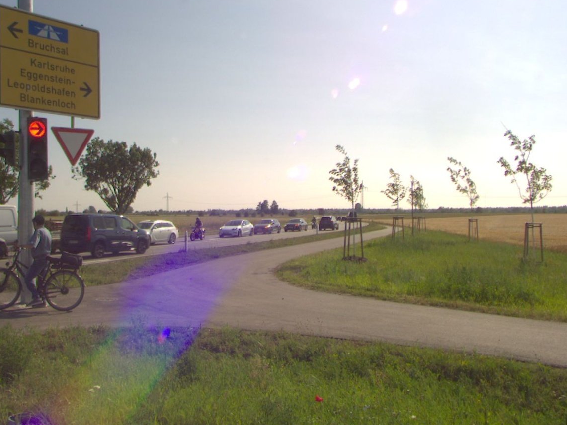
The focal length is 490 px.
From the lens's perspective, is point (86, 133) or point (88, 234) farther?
point (88, 234)

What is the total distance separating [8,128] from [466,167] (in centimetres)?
3434

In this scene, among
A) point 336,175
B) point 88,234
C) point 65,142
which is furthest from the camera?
point 336,175

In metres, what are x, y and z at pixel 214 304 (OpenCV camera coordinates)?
(-1.44, 1.84, 10.03)

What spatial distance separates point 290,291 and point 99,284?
4958 millimetres

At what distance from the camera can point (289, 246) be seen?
3009cm

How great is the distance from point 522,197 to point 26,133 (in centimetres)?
3512

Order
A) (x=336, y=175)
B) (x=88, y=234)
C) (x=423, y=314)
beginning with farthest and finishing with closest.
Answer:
(x=336, y=175)
(x=88, y=234)
(x=423, y=314)

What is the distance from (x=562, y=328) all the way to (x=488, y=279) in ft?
16.6

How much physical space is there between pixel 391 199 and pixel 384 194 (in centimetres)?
56

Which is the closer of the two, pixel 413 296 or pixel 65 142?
pixel 65 142

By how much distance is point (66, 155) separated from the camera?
9.41 metres

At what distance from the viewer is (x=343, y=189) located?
22.2 m

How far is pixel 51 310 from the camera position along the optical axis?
8.35 metres

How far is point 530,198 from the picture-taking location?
23.2 meters

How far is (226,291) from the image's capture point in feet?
38.6

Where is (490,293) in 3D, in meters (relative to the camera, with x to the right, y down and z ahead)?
(4.56, 1.75, 11.49)

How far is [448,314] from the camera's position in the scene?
32.6 ft

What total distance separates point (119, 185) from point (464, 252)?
3368 cm

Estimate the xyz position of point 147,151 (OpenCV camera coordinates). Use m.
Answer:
(-13.95, -6.00, 48.68)

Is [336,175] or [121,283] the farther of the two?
[336,175]

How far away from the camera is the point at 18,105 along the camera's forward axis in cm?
849

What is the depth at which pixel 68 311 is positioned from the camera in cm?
844
